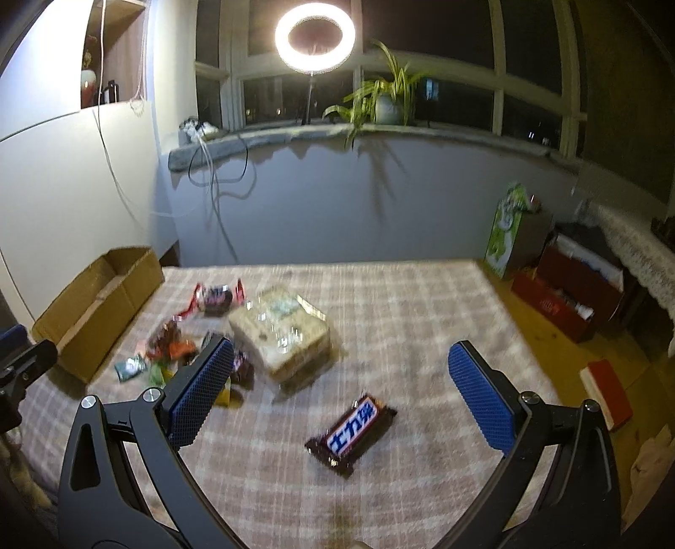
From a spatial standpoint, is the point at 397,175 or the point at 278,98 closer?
the point at 397,175

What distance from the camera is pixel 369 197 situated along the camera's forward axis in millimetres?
766

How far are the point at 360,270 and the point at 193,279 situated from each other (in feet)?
0.93

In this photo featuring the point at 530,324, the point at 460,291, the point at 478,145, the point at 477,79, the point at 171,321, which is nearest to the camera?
the point at 171,321

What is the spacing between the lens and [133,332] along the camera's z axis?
0.28m

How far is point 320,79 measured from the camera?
1186 mm

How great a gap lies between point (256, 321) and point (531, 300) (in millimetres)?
772

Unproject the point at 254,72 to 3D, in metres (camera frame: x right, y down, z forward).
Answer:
(-0.477, -1.092, 1.100)

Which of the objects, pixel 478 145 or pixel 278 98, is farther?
pixel 278 98

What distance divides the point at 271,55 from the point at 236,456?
5.342 ft

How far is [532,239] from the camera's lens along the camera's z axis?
0.70m

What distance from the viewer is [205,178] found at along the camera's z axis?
2.358 ft

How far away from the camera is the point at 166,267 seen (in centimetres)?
81.9

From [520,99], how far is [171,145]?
1965mm

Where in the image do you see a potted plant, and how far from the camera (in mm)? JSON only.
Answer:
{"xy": [386, 101], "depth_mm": 615}

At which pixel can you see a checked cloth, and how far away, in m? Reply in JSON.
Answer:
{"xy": [400, 304], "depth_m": 0.337}

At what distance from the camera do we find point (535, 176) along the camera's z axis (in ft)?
2.28

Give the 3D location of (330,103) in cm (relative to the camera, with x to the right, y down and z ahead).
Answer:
(-4.6, -92.7, 126.8)

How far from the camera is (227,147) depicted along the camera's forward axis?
2.197ft
